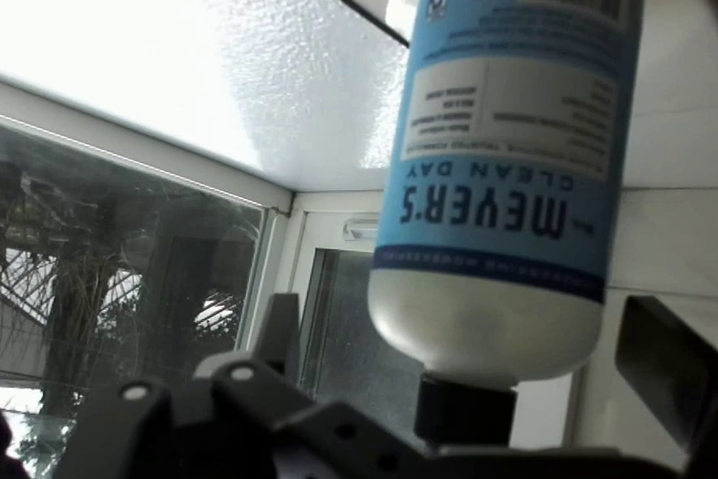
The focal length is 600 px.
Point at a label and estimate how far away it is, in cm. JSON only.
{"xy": [503, 188], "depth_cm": 14.2}
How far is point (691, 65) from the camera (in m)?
0.223
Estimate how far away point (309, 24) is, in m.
0.247
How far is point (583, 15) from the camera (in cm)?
14.5
